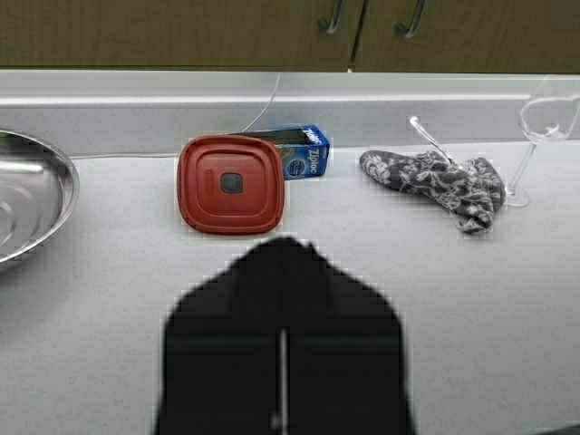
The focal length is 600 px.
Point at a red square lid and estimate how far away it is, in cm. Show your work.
Position in the image: (230, 176)
Edge pixels: (178, 184), (283, 184)
Size in pixels = 283 - 178 = 105 px
True size ≈ 13.6 cm
Distance = focal length * true size / size in pixels = 600 * 13.6 / 105 = 77.7 cm
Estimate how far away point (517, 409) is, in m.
0.62
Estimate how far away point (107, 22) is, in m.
0.45
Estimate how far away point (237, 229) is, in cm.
75.9
